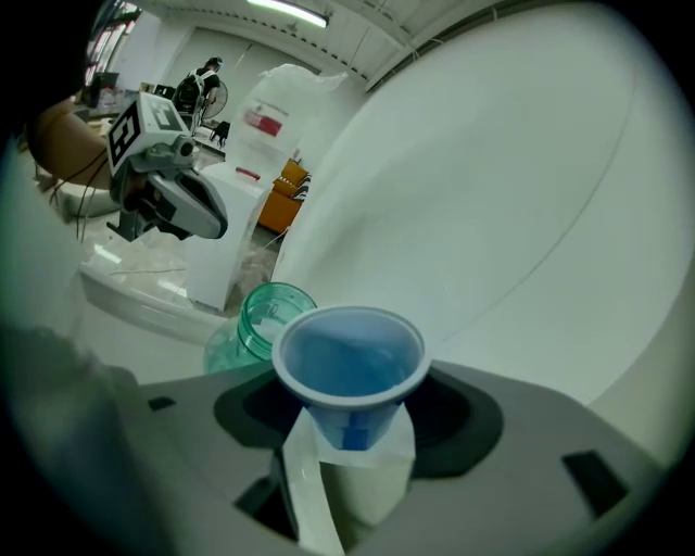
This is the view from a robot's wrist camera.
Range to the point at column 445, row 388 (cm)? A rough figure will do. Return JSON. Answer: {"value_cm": 5}
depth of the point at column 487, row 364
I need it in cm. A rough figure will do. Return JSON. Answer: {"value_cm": 9}
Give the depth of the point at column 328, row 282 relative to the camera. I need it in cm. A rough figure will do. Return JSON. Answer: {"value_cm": 35}
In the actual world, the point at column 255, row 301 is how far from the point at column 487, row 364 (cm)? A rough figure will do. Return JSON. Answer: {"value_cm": 18}
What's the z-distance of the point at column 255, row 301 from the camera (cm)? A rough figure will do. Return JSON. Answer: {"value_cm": 12}
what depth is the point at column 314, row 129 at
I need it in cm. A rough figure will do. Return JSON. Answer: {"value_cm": 273}
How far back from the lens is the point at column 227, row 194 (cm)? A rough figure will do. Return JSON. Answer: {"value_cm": 54}
